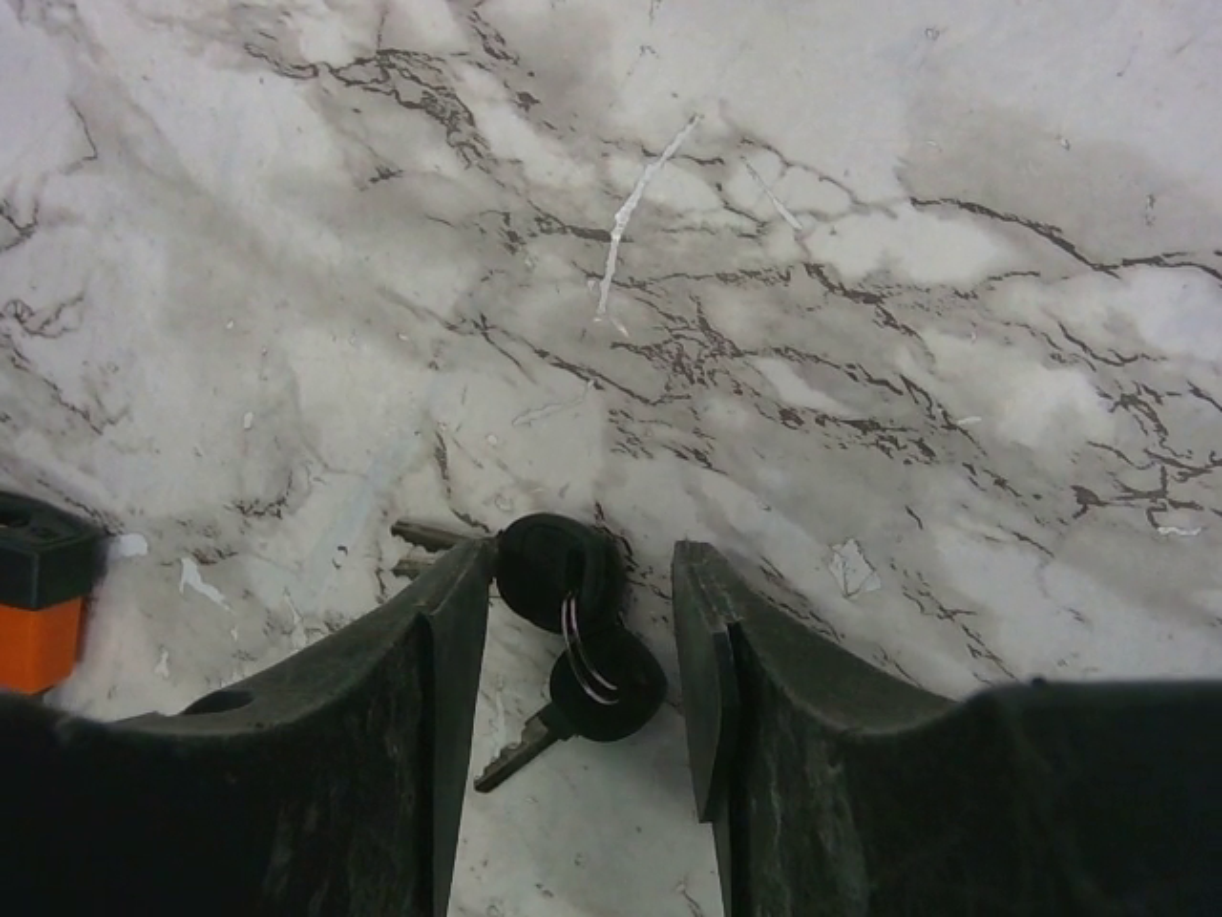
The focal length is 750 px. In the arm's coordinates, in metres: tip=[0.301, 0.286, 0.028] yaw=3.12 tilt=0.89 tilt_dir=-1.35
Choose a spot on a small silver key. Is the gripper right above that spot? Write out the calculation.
Small silver key: pixel (545, 726)
Where the gripper would land: (586, 551)
Offset right in the image ≈ -0.013 m
Offset up in the image ≈ -0.040 m
Image right, in the arm's axes = (cos(yaw), sin(yaw)) = (cos(3.12), sin(3.12)) = (-1.000, 0.022)
Image up, in the arm's axes = (-sin(yaw), cos(yaw)) = (-0.022, -1.000)
Move = offset right × image right + offset up × image up = -0.013 × (-1.000, 0.022) + (-0.040) × (-0.022, -1.000) = (0.014, 0.040) m
Target = tip + move = (0.301, 0.286) + (0.014, 0.040) = (0.315, 0.326) m
Length of the move = √(0.014² + 0.040²) = 0.042 m
Lined up (within 0.02 m)? 0.042 ≥ 0.02, so no
